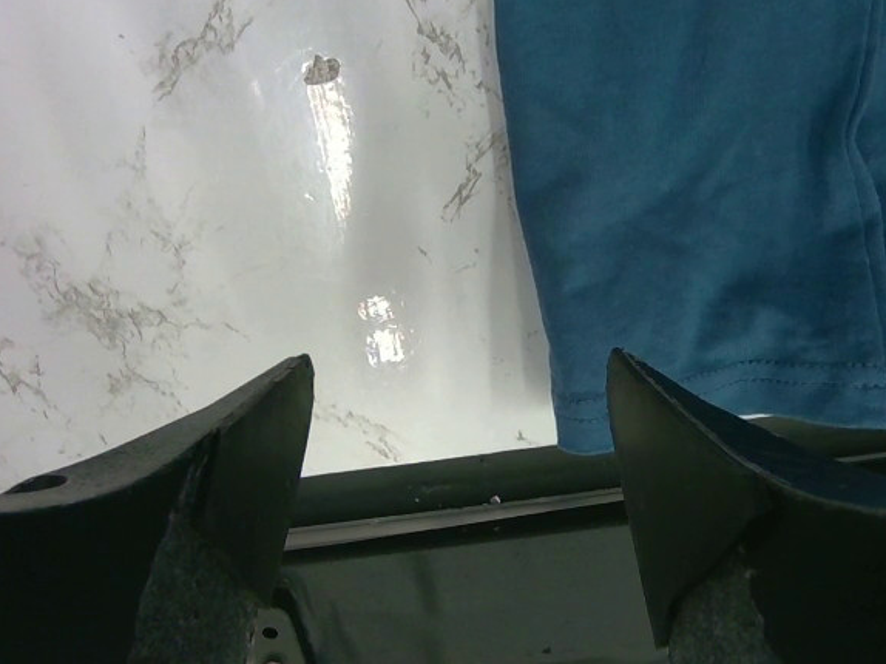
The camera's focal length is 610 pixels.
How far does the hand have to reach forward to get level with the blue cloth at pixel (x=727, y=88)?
3.0 inches
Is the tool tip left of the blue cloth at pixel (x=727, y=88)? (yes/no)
Yes
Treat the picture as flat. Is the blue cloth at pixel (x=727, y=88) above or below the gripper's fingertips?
Above
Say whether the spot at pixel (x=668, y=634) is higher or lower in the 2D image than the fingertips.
Lower
